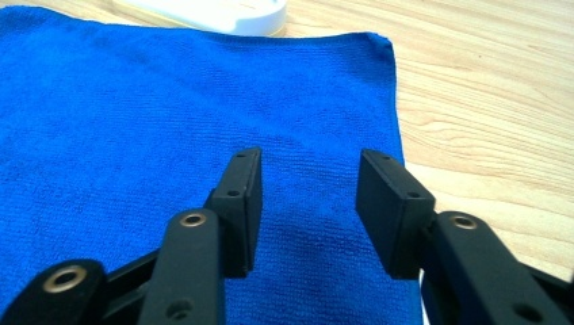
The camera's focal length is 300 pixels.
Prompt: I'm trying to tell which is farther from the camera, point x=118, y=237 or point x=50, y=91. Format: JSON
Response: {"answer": "point x=50, y=91"}

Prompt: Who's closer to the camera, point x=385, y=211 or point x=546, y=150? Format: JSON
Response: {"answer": "point x=385, y=211"}

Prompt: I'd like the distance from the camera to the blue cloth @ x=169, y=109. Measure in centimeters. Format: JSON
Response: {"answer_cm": 18.0}

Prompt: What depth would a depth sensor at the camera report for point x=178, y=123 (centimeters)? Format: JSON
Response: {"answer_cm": 17.4}

